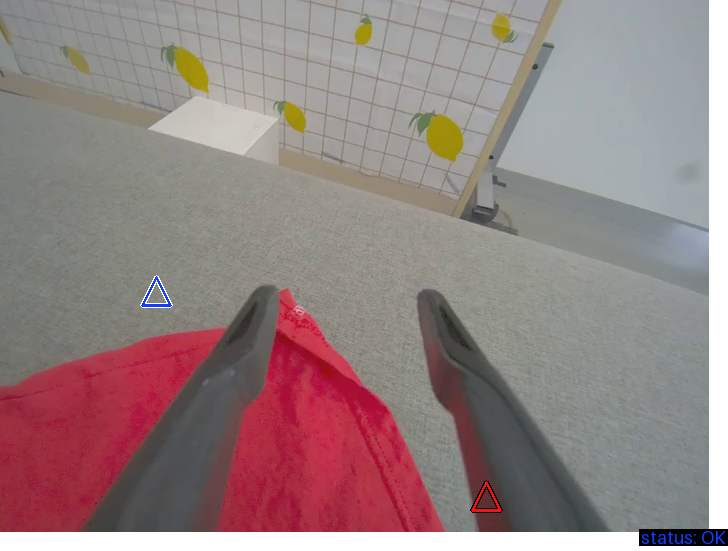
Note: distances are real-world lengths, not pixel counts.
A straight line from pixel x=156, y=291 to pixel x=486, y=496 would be 22cm long.
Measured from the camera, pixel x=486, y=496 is 6cm away.
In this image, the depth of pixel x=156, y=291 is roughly 22cm.
